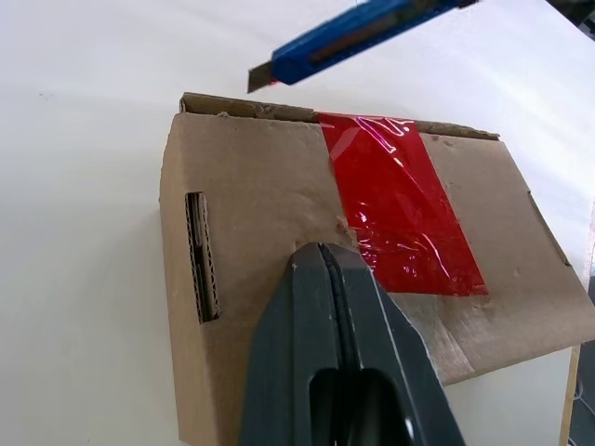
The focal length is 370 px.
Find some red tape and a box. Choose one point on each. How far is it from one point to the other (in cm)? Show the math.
Red tape: pixel (412, 242), depth ≈ 11.8 cm
Box: pixel (251, 194), depth ≈ 10.6 cm
Offset across the image ≈ 5.2 cm
Depth offset = 11.8 − 10.6 = 1.2 cm
Straight-line distance = √(offset across the image² + depth offset²) = √(5.2² + 1.2²) = 5.3 cm
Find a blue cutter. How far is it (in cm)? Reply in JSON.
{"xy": [375, 20], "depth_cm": 9.5}
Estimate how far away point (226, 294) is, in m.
0.09
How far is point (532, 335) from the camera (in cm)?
11.7
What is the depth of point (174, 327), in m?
0.12
